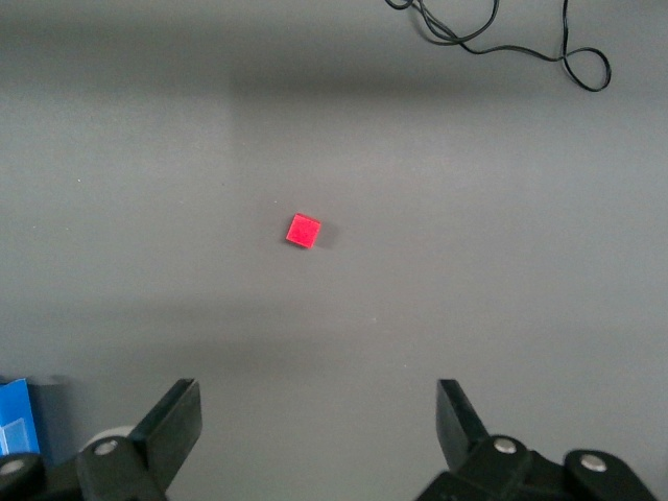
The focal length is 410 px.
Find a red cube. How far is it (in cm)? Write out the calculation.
Pixel: (303, 234)
Edges: (298, 244), (309, 217)
Span in the image = √((309 − 298)² + (244 − 217)²) = 29 px
Physical span ≈ 4.0 cm
Distance from the camera = focal length × physical span / span in the image = 410 × 4.0 / 29 = 56.6 cm
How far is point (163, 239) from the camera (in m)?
0.57
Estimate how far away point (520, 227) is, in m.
0.58
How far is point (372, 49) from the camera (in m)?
0.54
